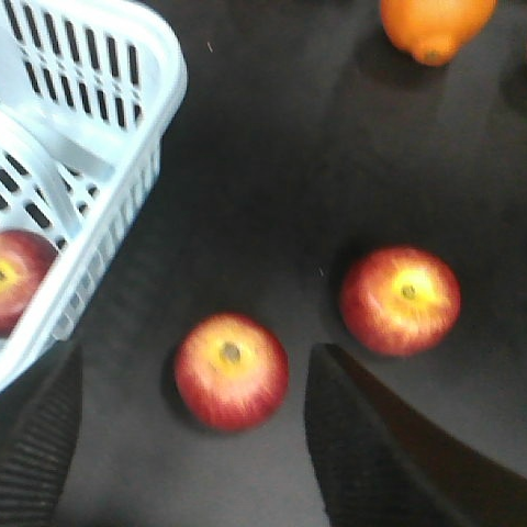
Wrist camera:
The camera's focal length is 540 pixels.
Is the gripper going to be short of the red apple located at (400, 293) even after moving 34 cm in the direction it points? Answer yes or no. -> No.
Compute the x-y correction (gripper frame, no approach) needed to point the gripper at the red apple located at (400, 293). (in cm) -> To line the gripper up with the red apple located at (400, 293) in its own frame, it should move 13.9 cm right and 9.6 cm down.
